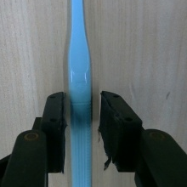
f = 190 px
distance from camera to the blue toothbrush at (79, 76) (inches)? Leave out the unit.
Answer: 4.0
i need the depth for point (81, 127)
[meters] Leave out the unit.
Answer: 0.097
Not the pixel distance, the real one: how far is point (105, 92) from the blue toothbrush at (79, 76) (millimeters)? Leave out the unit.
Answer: 17
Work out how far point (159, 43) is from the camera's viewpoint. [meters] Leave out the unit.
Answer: 0.112
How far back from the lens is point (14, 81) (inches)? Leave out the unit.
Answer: 4.1
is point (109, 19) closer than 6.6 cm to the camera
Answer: No.
